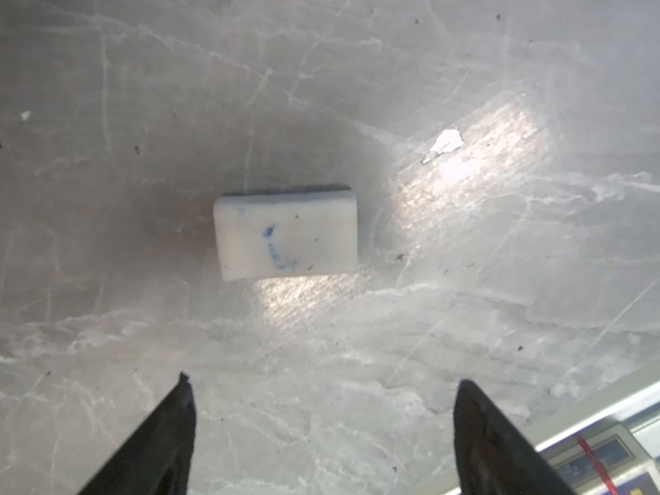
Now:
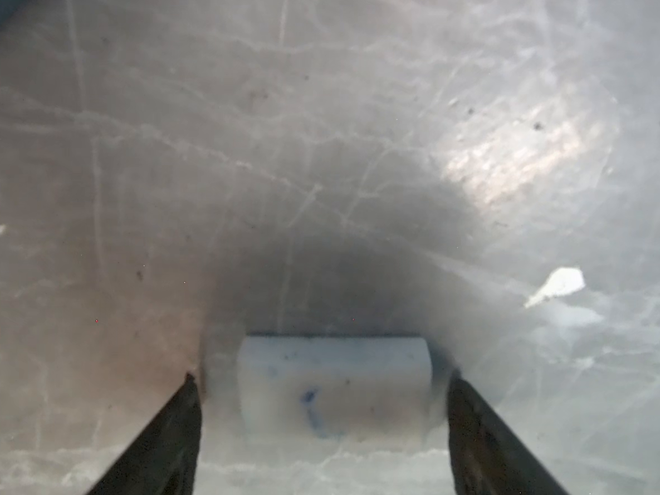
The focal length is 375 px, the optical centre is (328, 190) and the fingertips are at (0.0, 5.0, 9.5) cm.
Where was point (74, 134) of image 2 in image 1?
[88, 33]
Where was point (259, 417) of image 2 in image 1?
[232, 255]
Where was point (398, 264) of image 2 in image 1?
[331, 131]
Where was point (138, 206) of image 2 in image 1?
[136, 91]
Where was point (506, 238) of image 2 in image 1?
[404, 107]
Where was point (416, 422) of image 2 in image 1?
[351, 255]
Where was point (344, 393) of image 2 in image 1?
[295, 226]
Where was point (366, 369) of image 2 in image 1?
[309, 205]
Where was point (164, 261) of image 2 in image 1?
[156, 137]
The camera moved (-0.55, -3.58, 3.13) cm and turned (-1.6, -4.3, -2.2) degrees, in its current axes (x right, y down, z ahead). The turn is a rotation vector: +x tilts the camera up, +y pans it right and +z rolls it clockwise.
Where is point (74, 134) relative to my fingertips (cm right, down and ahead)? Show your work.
Same point in image 1: (88, 33)
Lens distortion: small, but non-square pixels can throw off triangulation
Estimated depth ≈ 7.7 cm
Right of the camera = (x − centre x) × depth / focal length = (74 − 328) × 7.7 / 375 = -5.2 cm
Down from the camera = (y − centre y) × depth / focal length = (134 − 190) × 7.7 / 375 = -1.1 cm
Offset = (right, down, depth) − fingertips = (-5.2, -1.1, 7.7) − (0.0, 5.0, 9.5) = (-5.2, -6.1, -1.8) cm
Would the fingertips close on that exact spot? no
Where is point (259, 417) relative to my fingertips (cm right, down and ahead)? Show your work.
Same point in image 1: (232, 255)
Lens distortion: small
With the camera's turn undone = (232, 255) rotated by (1.6, 4.3, 2.2) degrees = (260, 240)
Disparity in y = 240 − 417 = -177 px
Pixels from centre = 240 − 190 = 50 px
Depth = (focal length × move down − pixels from centre × move ahead) / disparity = (375 × (-3.58) − 50 × 3.13) / (-177) = (-1342.5 − 156.5) / (-177) = -1499 / (-177) = 8.5 cm
Right of the camera ≈ -1.5 cm
Down from the camera ≈ 4.8 cm
Offset = (right, down, depth) − fingertips = (-1.5, 4.8, 8.5) − (0.0, 5.0, 9.5) = (-1.5, -0.2, -1.0) cm
Would the fingertips close on that exact spot? yes
